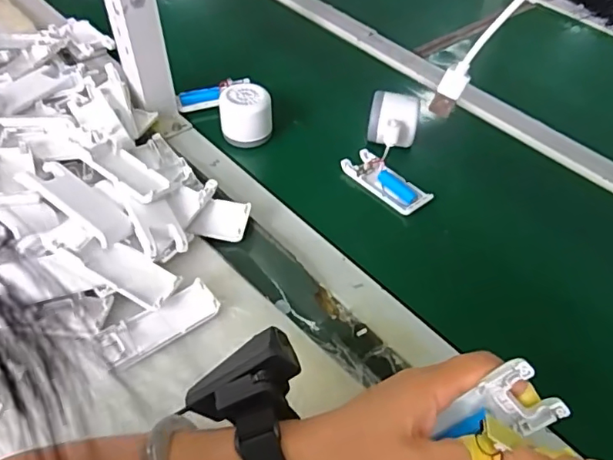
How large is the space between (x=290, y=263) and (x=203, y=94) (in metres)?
0.297

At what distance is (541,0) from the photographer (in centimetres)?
92.6

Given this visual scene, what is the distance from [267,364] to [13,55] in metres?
0.610

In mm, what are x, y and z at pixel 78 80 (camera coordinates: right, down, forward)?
(-263, -172, 644)

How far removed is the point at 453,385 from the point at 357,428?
0.057 meters

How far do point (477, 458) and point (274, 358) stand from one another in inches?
4.96

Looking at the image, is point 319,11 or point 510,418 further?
point 319,11

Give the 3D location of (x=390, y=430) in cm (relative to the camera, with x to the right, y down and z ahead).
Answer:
(4.5, 10.7, 28.0)

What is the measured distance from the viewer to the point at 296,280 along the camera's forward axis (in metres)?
0.488

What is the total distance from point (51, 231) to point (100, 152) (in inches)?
3.74

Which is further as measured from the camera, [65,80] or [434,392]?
[65,80]

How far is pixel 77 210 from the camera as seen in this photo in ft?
1.610

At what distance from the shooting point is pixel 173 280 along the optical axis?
47.4cm

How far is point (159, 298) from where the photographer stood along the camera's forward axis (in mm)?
467

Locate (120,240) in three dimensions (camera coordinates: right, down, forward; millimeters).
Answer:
(-166, 9, 487)

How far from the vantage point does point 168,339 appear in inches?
17.54

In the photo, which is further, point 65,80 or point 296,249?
point 65,80

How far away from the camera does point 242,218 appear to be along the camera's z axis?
523 mm

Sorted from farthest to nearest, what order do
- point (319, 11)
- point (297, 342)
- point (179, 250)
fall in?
point (319, 11), point (179, 250), point (297, 342)

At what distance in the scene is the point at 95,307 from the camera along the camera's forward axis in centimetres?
45.9

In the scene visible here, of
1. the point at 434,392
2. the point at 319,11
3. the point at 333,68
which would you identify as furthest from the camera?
the point at 319,11

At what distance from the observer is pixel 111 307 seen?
461 millimetres

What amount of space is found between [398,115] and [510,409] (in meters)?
0.392
